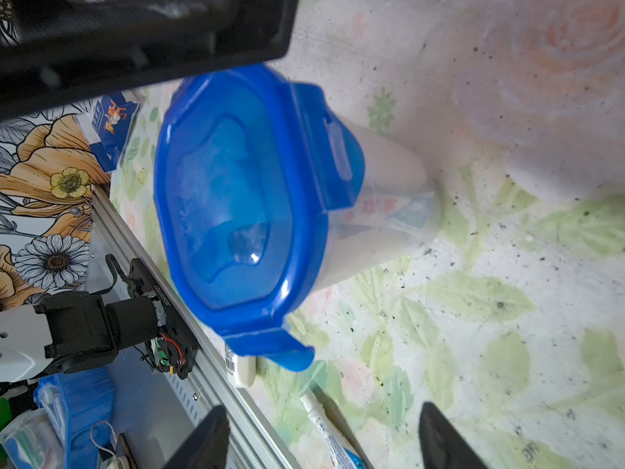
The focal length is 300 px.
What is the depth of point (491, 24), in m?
0.17
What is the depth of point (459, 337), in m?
0.20
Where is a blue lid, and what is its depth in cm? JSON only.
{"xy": [260, 163], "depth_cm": 8.6}
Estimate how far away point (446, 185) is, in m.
0.19
